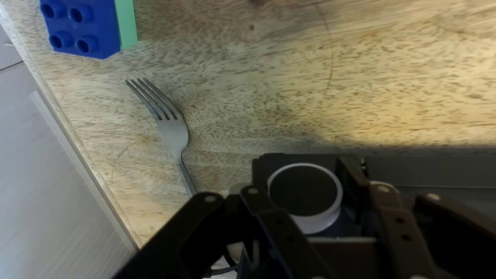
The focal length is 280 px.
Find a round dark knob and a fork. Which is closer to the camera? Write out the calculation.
Round dark knob: at (302, 190), depth ≈ 15.8 cm
Fork: at (173, 133), depth ≈ 24.4 cm
Compare the depths: 15.8 < 24.4
Answer: round dark knob
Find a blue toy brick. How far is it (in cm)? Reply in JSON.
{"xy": [82, 28], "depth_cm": 15.9}
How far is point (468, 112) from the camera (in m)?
0.186
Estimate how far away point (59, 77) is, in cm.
23.4
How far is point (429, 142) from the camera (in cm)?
20.5
